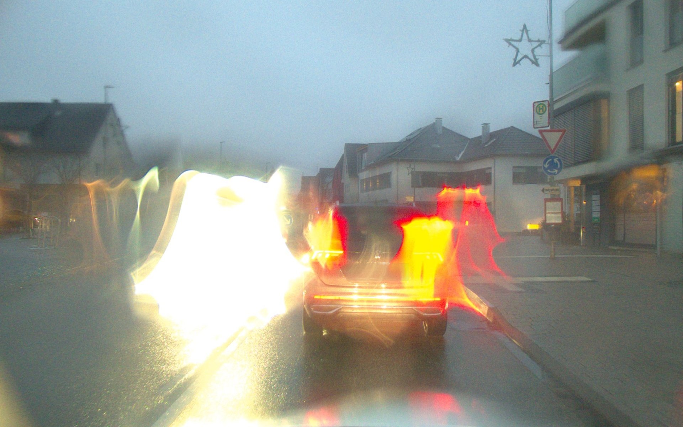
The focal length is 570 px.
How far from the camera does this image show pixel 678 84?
1940 cm

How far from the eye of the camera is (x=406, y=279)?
6488 mm

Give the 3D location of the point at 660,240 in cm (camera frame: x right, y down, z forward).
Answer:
(936, 88, 1717)

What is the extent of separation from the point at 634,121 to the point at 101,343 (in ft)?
68.7

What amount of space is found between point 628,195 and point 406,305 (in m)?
19.1

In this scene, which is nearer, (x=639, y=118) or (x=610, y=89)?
(x=639, y=118)

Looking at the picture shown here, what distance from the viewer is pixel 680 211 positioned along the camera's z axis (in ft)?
61.3

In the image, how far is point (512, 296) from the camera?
9.40 m

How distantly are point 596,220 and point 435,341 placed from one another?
20411 mm

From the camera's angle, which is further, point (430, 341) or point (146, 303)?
point (146, 303)

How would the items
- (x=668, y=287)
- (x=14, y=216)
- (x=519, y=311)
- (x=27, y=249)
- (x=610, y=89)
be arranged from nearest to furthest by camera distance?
(x=519, y=311), (x=668, y=287), (x=27, y=249), (x=610, y=89), (x=14, y=216)

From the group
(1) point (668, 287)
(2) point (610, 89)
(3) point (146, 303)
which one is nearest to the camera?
(3) point (146, 303)

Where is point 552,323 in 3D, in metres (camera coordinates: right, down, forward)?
(2.77, 1.45, 7.72)

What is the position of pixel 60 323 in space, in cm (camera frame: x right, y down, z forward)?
(-369, 140, 739)

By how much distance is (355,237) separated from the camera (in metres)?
6.48

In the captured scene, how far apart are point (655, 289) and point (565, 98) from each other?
18006 mm

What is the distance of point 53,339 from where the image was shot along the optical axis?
6.52m

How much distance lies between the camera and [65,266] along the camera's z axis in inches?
531

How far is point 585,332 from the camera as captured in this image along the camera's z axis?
7.05 m

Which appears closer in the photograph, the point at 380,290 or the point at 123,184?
the point at 380,290

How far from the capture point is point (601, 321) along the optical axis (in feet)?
25.1

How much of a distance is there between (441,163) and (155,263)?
5209cm

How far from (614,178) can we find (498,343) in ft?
61.4
